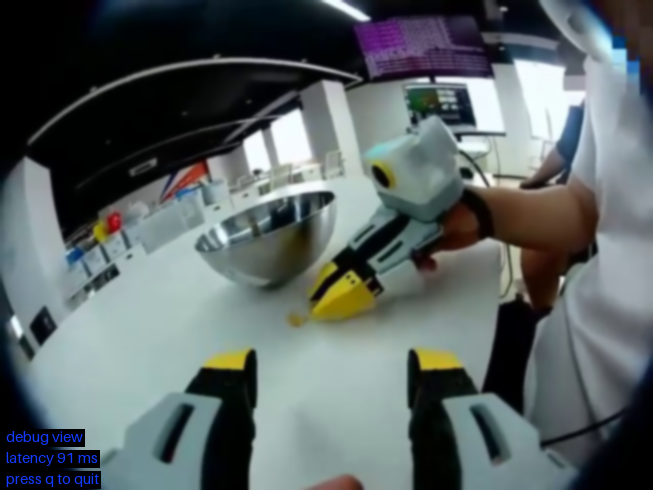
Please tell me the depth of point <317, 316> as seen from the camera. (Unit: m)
0.18
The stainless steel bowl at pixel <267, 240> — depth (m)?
0.19
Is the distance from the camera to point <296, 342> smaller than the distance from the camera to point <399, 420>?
no
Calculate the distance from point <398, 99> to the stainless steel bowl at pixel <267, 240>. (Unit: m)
4.75
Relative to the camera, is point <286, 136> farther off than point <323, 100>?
yes
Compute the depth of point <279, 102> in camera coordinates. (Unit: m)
4.08
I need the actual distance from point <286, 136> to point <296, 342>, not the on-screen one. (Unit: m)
5.75
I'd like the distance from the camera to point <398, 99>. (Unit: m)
3.52
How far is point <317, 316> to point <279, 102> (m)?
5.41
